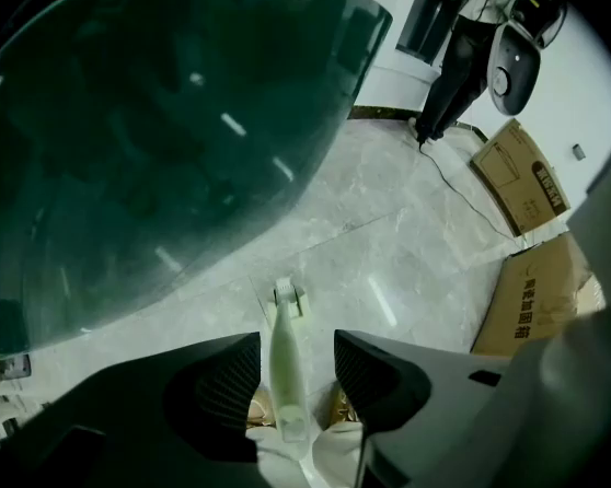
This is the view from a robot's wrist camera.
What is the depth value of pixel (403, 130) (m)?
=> It's about 0.895 m away.
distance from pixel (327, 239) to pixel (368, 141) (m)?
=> It comes to 0.623 m.
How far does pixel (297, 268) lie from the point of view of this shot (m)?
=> Close to 0.498 m.
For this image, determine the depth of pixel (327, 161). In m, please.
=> 0.668 m or so.
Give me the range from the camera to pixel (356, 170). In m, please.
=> Its depth is about 0.676 m.
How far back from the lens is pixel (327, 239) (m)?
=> Its depth is about 0.545 m.
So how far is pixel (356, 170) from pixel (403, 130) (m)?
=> ~0.644 m
